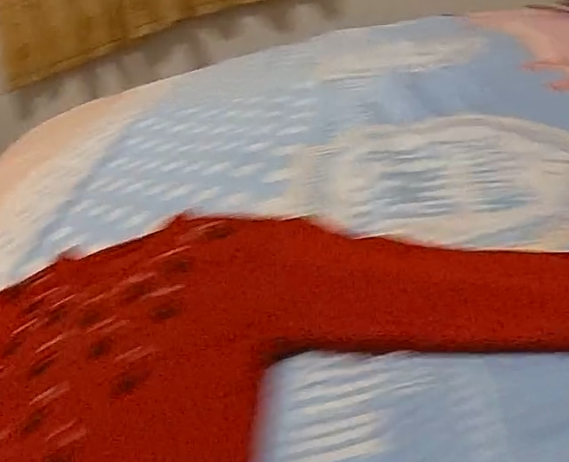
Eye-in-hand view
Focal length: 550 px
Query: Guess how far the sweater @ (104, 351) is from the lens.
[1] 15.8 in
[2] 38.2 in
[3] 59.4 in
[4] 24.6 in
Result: 1
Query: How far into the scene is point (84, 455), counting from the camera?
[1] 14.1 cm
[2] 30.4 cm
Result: 2
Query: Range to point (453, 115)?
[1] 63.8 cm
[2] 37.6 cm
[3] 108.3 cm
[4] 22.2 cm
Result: 1
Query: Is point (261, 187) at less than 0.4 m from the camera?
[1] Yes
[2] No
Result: 2
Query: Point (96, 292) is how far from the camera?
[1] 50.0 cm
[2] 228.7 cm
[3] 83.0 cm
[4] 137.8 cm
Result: 1
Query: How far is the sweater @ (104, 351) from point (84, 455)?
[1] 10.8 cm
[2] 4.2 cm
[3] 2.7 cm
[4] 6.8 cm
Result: 1
